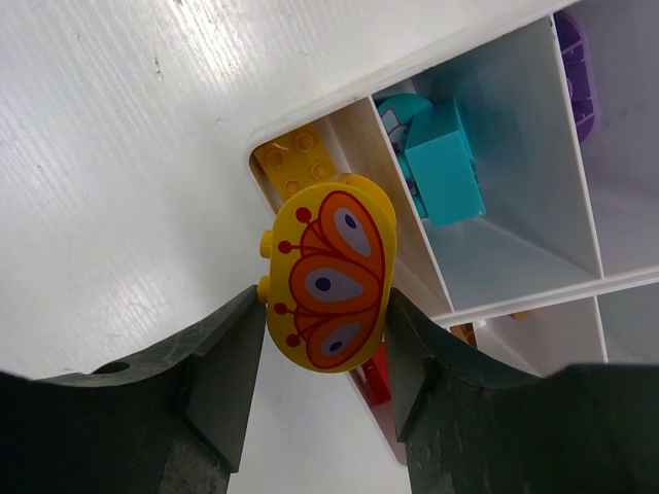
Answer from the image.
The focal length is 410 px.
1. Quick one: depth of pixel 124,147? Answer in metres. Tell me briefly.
Somewhere near 0.201 m.
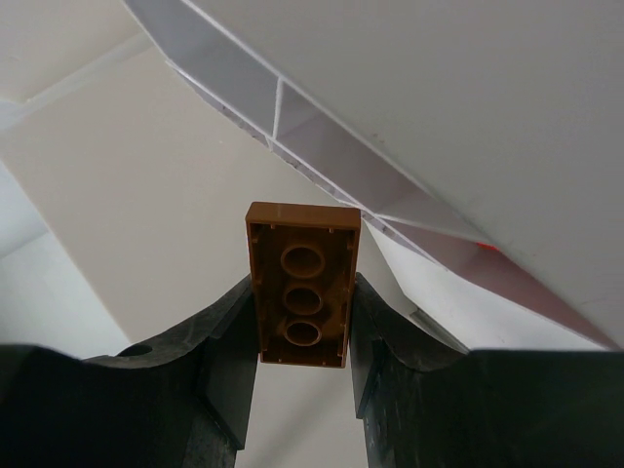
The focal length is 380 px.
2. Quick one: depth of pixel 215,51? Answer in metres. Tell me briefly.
Somewhere near 0.153 m.
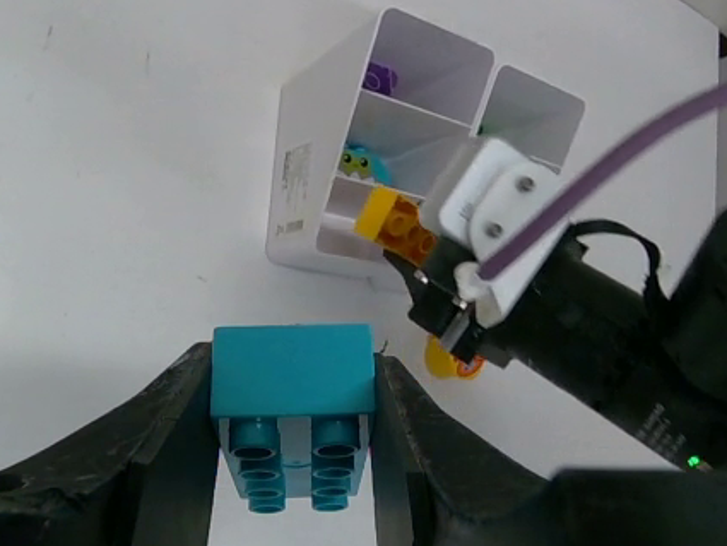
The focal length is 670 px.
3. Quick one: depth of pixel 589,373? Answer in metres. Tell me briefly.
Somewhere near 0.299 m.
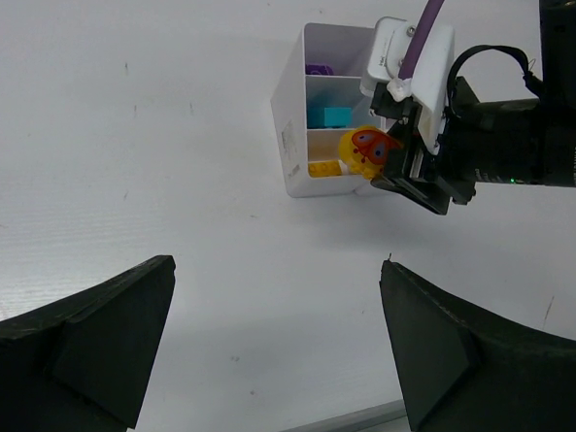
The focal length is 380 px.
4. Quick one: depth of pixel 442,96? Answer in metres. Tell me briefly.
Somewhere near 0.235 m.
